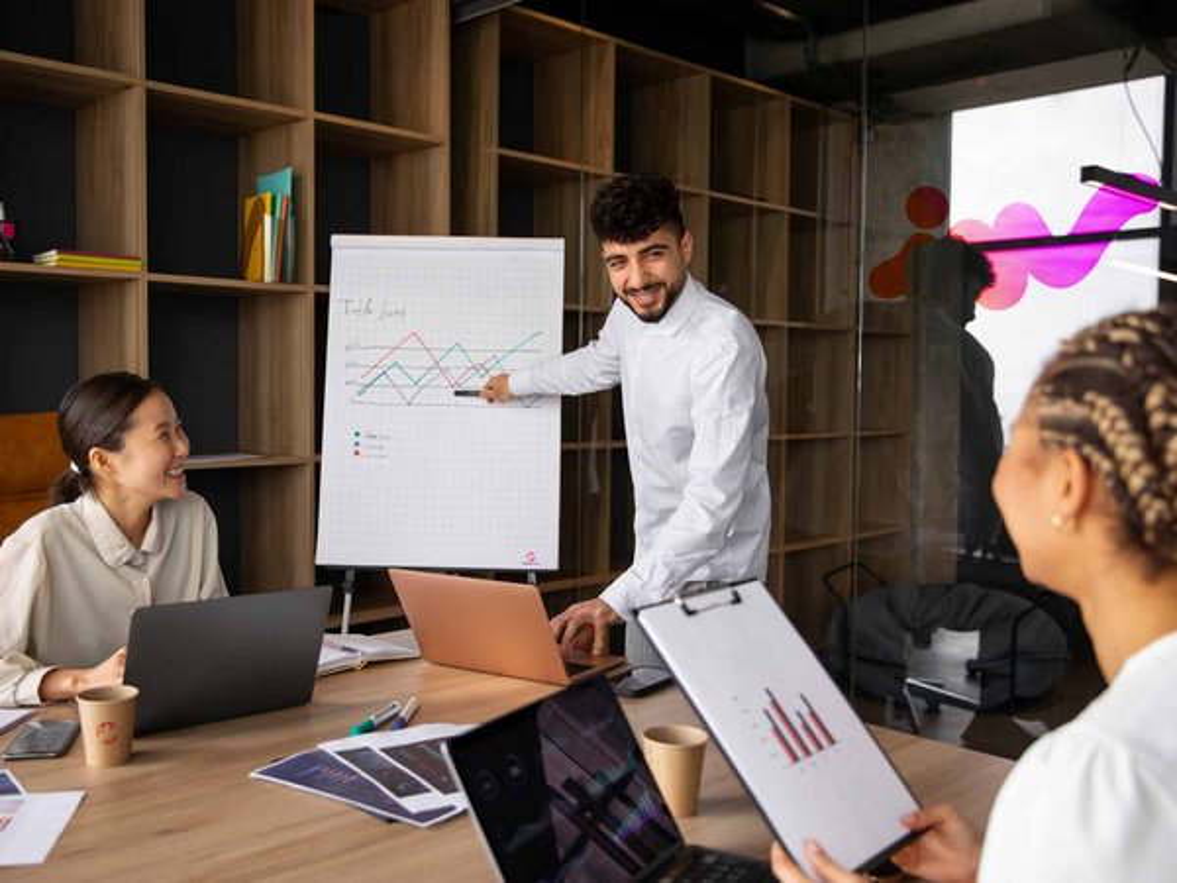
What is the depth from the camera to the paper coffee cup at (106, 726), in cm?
146.8
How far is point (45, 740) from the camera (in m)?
1.549
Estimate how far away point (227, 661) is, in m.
1.641
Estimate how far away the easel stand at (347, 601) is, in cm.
324.1
